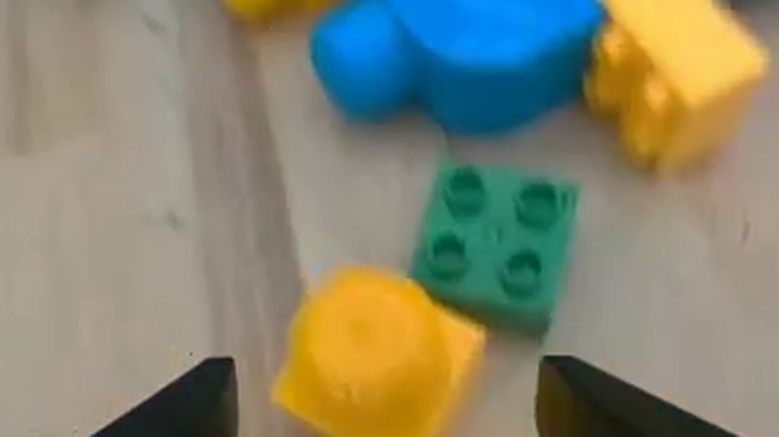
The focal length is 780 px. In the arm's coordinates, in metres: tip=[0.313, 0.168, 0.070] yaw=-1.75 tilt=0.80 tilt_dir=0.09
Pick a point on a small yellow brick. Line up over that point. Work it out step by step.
Small yellow brick: pixel (376, 370)
Going straight down, the gripper lands at: (410, 416)
Offset right in the picture ≈ -0.004 m
Offset up in the picture ≈ 0.005 m
Picture right, in the arm's axes = (cos(yaw), sin(yaw)) = (cos(-1.75), sin(-1.75)) = (-0.178, -0.984)
Picture up, in the arm's axes = (-sin(yaw), cos(yaw)) = (0.984, -0.178)
Move = offset right · picture right + offset up · picture up = -0.004 · (-0.178, -0.984) + 0.005 · (0.984, -0.178) = (0.006, 0.003) m
New position = tip + move = (0.313, 0.168) + (0.006, 0.003) = (0.319, 0.171) m
Length of the move = √(0.006² + 0.003²) = 0.007 m
Lined up already (within 0.02 m)? 0.007 < 0.02, so yes
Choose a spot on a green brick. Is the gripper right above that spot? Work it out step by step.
Green brick: pixel (498, 238)
Going straight down, the gripper lands at: (410, 416)
Offset right in the picture ≈ 0.017 m
Offset up in the picture ≈ 0.042 m
Picture right, in the arm's axes = (cos(yaw), sin(yaw)) = (cos(-1.75), sin(-1.75)) = (-0.178, -0.984)
Picture up, in the arm's axes = (-sin(yaw), cos(yaw)) = (0.984, -0.178)
Move = offset right · picture right + offset up · picture up = 0.017 · (-0.178, -0.984) + 0.042 · (0.984, -0.178) = (0.038, -0.024) m
New position = tip + move = (0.313, 0.168) + (0.038, -0.024) = (0.351, 0.144) m
Length of the move = √(0.038² + (-0.024)²) = 0.045 m
Lined up (within 0.02 m)? 0.045 ≥ 0.02, so no
